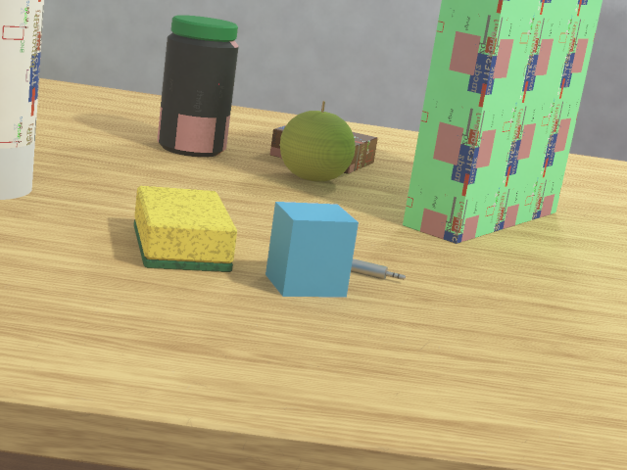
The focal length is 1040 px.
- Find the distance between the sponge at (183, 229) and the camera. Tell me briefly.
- 684 millimeters, roughly.
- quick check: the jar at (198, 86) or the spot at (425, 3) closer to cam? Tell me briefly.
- The jar at (198, 86) is the nearer one.
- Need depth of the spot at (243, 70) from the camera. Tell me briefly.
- 4031 millimeters, roughly.
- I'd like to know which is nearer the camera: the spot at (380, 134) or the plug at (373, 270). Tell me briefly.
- It's the plug at (373, 270).
